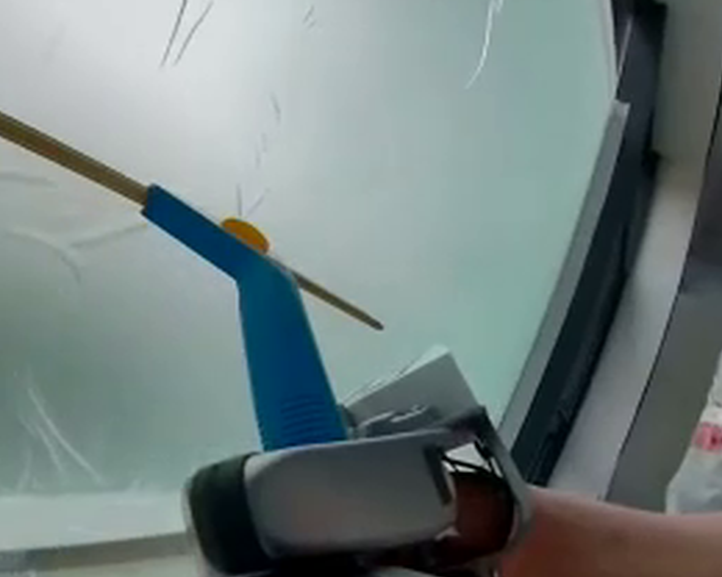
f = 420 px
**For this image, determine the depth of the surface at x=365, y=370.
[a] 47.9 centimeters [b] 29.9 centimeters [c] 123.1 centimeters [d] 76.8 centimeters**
[a]

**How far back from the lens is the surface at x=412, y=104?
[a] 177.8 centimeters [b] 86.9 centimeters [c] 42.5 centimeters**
[c]

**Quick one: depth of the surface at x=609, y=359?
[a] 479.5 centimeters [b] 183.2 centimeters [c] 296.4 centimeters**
[b]

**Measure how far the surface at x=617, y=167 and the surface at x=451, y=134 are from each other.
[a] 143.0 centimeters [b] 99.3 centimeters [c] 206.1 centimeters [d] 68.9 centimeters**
[b]

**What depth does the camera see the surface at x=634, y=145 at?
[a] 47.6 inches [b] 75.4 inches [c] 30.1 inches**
[a]

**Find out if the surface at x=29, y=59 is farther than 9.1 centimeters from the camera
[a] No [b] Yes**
[b]

